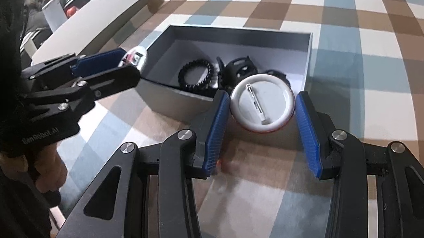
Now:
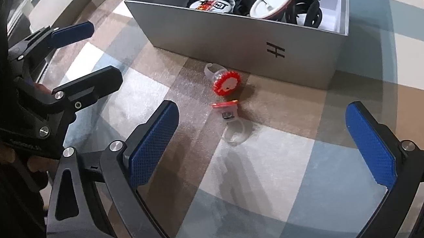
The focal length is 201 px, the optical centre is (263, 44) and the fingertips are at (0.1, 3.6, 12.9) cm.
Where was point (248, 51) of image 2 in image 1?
[231, 121]
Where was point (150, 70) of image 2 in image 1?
[150, 131]
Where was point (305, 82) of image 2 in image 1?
[277, 144]
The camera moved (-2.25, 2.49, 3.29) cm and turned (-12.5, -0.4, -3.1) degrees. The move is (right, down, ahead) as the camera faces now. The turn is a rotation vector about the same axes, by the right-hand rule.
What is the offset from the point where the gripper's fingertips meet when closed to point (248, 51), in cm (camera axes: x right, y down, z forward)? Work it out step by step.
In image 1: (231, 121)
Lens distortion: too large to triangulate
Depth ≈ 14.0 cm
Right of the camera = (x - centre x) × depth / focal length = (248 - 263) × 14.0 / 201 = -1.0 cm
Down from the camera = (y - centre y) × depth / focal length = (51 - 44) × 14.0 / 201 = 0.5 cm
From the fingertips = (right, down, depth) - fingertips = (-1.0, 0.5, 14.0) - (0.1, 3.6, 12.9) = (-1.1, -3.1, 1.1) cm
If I closed now, would that point be between the fingertips? no
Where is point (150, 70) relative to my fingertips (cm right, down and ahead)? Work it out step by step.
In image 1: (150, 131)
Lens distortion: too large to triangulate
Depth ≈ 17.4 cm
Right of the camera ≈ -11.2 cm
Down from the camera ≈ 2.6 cm
From the fingertips = (right, down, depth) - fingertips = (-11.2, 2.6, 17.4) - (0.1, 3.6, 12.9) = (-11.3, -1.0, 4.5) cm
If I closed now, would that point be between the fingertips? no
